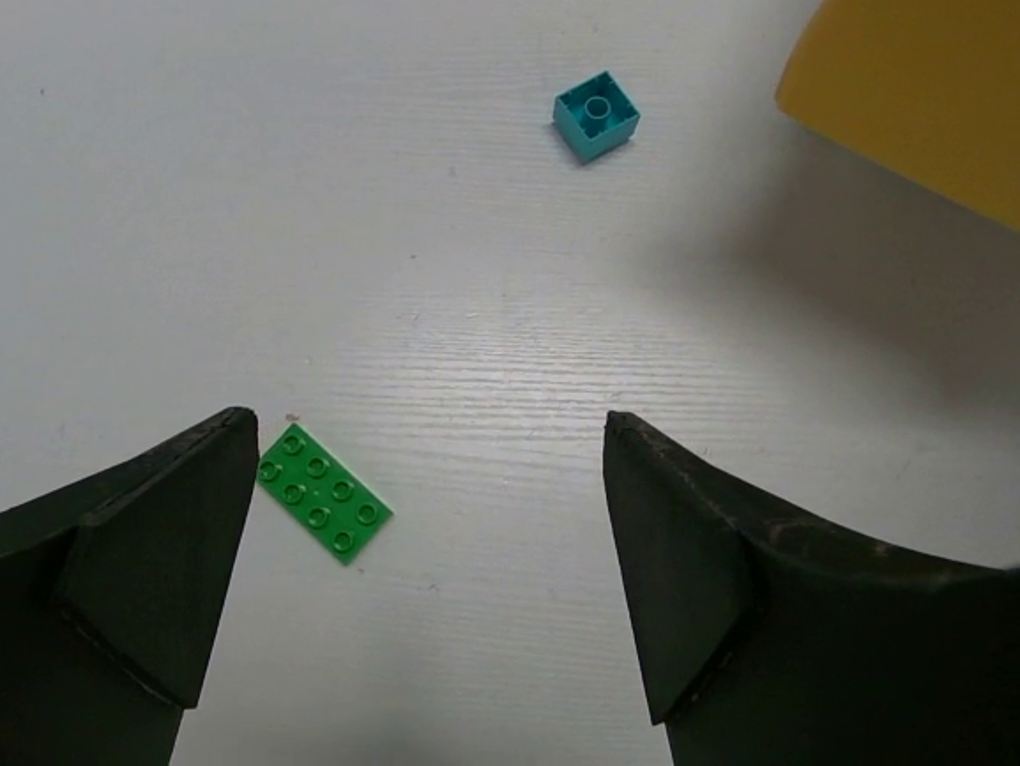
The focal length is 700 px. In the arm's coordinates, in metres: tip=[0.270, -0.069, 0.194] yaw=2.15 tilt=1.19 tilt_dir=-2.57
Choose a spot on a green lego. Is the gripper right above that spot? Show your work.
Green lego: pixel (301, 474)
Where the gripper would land: (441, 503)
Gap right in the image: about -0.065 m
Gap up in the image: about 0.012 m
Image right, in the arm's axes = (cos(yaw), sin(yaw)) = (cos(2.15), sin(2.15)) = (-0.547, 0.837)
Image up, in the arm's axes = (-sin(yaw), cos(yaw)) = (-0.837, -0.547)
Move = gap right * image right + gap up * image up = -0.065 * (-0.547, 0.837) + 0.012 * (-0.837, -0.547) = (0.026, -0.061) m
New position = tip + move = (0.270, -0.069) + (0.026, -0.061) = (0.296, -0.130) m
Length of the move = sqrt(0.026^2 + (-0.061)^2) = 0.066 m
Lined up (within 0.02 m)? 0.066 >= 0.02, so no
